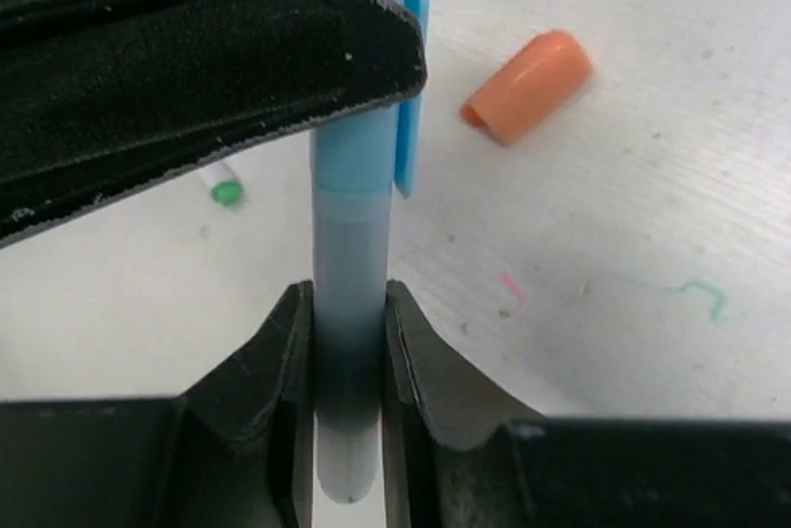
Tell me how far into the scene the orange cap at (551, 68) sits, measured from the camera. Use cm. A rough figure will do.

21

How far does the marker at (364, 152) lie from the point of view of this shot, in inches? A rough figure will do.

4

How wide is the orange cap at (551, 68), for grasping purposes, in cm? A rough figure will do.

2

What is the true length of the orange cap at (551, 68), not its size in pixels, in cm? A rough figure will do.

4

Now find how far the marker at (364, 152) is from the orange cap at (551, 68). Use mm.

125

